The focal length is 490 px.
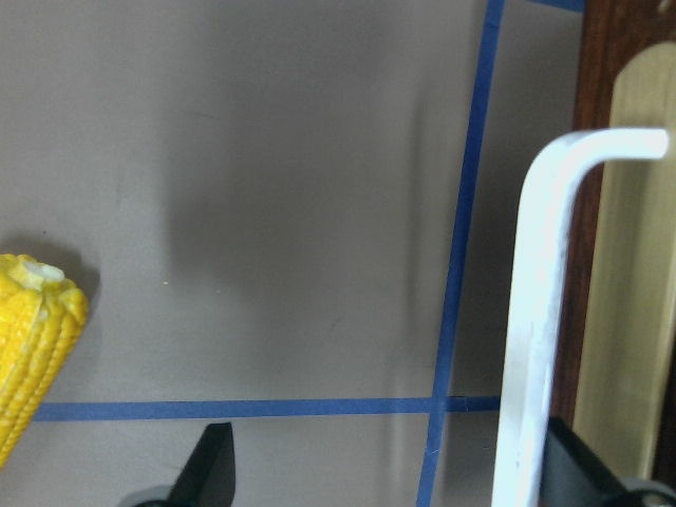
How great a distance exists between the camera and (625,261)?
0.533 feet

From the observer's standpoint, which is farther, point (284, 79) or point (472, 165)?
point (472, 165)

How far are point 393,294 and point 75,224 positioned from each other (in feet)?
0.548

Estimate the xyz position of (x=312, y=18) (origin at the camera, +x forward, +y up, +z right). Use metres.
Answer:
(0.240, 0.116, -0.014)

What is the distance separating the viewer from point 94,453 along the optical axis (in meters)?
0.256

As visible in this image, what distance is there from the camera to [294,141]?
249mm

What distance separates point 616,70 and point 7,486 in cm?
35.2

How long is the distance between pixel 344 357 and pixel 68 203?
0.162 meters

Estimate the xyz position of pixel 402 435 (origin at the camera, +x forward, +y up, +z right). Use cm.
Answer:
(29.9, -11.0, 3.8)

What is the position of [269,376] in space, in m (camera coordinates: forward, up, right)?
(0.271, -0.067, -0.039)

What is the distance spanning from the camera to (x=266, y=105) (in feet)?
0.796

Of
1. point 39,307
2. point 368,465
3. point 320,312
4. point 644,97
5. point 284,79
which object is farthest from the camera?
point 368,465

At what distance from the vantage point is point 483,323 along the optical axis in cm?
29.8

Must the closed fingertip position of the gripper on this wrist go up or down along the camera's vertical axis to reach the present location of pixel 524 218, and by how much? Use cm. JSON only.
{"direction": "up", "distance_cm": 6.7}

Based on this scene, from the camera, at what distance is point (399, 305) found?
0.282 metres

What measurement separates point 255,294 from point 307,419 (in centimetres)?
8.2

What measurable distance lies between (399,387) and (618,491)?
0.188 metres

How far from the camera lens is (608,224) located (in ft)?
0.566

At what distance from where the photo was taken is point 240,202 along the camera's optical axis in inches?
9.79

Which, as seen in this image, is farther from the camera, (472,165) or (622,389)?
(472,165)

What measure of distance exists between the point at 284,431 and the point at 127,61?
208 millimetres

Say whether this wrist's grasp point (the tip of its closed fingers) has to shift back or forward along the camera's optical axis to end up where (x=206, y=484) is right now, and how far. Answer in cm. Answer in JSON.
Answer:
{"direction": "back", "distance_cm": 4.3}

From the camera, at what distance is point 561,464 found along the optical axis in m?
0.126

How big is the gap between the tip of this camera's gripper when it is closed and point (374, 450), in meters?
0.149

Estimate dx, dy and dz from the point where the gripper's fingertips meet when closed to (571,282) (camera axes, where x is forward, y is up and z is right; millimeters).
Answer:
(38, 47, 81)

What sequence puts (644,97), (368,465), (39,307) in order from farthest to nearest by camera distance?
(368,465) > (39,307) > (644,97)

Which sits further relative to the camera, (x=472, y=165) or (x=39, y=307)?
(x=472, y=165)
